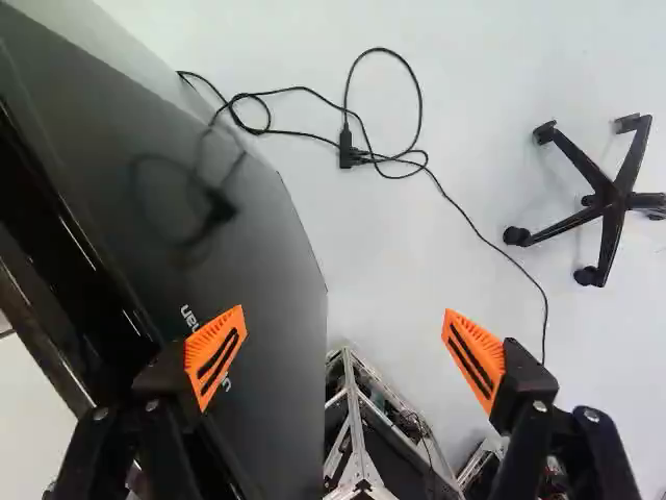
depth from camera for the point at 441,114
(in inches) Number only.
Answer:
33.9
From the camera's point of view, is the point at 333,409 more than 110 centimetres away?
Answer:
No.
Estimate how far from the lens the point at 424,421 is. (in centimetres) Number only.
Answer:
104.1
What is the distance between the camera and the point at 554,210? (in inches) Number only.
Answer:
37.9
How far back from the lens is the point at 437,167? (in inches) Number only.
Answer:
35.3
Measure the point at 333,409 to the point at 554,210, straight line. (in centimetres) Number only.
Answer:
108.4
